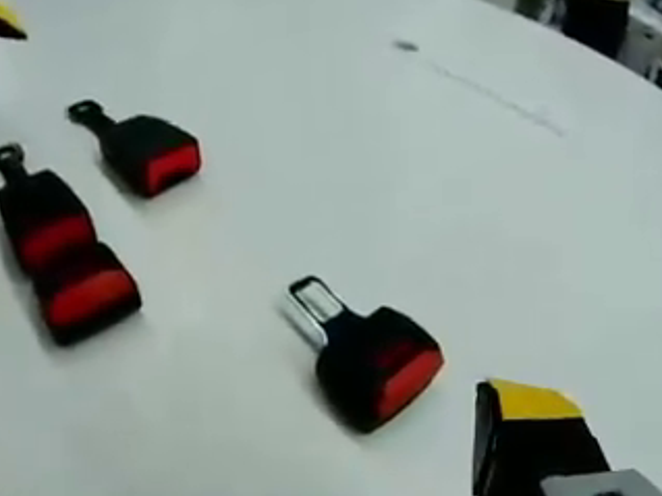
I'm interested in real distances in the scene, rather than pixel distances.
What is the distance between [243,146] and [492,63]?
0.459 meters

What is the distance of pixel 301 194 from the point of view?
0.319 m

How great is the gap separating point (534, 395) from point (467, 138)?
36.0cm

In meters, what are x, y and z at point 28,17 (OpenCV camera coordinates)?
(-0.480, -0.370, 0.518)

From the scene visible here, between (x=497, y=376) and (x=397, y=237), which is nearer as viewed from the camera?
(x=497, y=376)

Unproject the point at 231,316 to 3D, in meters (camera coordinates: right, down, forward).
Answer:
(-0.053, 0.038, 0.237)

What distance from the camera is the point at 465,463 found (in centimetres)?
20.3

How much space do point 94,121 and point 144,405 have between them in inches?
10.15

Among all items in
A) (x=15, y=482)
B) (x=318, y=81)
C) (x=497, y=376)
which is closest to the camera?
(x=15, y=482)

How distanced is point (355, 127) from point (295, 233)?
0.508ft

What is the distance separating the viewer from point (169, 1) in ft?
2.016

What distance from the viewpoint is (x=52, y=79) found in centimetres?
38.0

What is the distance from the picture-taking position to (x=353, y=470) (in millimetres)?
193

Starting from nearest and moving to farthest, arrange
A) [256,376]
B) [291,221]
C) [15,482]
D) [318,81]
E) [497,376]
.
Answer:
[15,482], [256,376], [497,376], [291,221], [318,81]

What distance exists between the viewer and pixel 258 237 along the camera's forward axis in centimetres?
28.2

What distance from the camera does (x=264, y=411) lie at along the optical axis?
20.4 centimetres

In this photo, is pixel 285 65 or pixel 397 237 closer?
pixel 397 237

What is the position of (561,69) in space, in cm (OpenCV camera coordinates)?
(43.7, -28.7, 67.7)

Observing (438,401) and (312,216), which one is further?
(312,216)

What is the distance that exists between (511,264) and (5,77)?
0.542 m

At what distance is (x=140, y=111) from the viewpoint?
36.1cm

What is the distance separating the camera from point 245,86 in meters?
0.422

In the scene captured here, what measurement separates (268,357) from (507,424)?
0.149m
